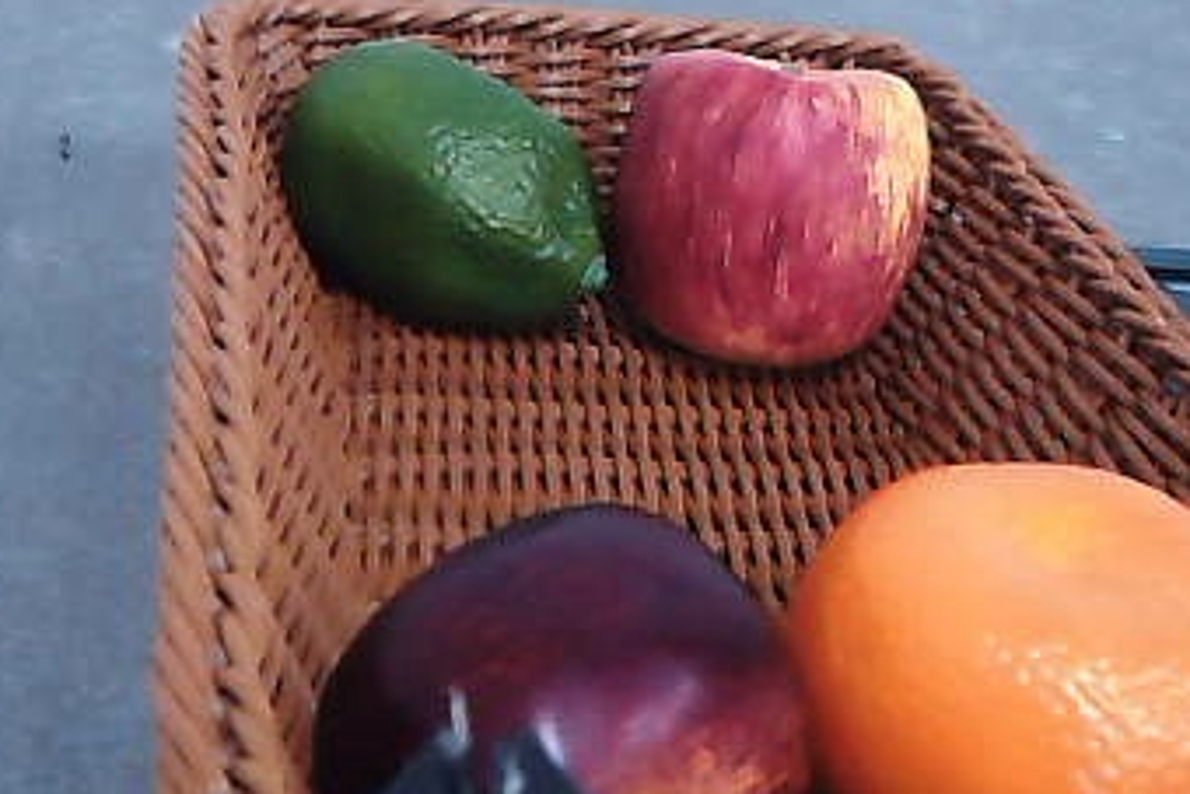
Is the green lime-like fruit located at column 442, row 190 narrow enough for fingers limited to a 4 inches opening? -> yes
So the gripper opens to 6 inches. Is the red-yellow apple located at column 771, row 211 too wide for it? -> no
If you use the green lime-like fruit located at column 442, row 190 as a reference, is the orange located at column 1051, row 683 on the left or the right in the photo? -> right
Which is it for the green lime-like fruit located at column 442, row 190 to reach the dark purple-red fruit located at column 579, row 690: farther from the camera, or closer to it? -> closer
Where is the orange located at column 1051, row 683 relative to the red-yellow apple located at column 771, row 211 in the image, left or right? -> right
